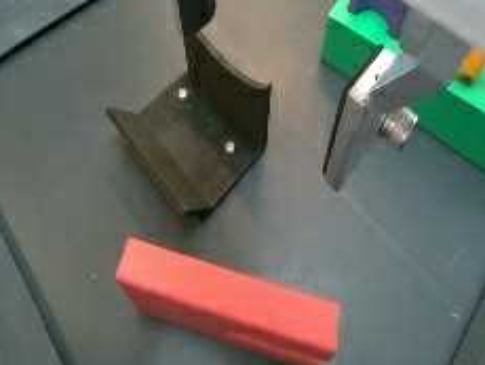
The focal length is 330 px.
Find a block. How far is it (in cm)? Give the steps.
Location: (296, 328)
Edge pixels: (118, 269), (338, 342)
Size in pixels = sqrt((338 - 118)**2 + (342 - 269)**2) = 232 px
True size ~ 15.0 cm
Distance from the camera = focal length * true size / size in pixels = 330 * 15.0 / 232 = 21.3 cm
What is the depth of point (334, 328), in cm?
21.0
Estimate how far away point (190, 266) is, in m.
0.227
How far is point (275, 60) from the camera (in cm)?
40.2
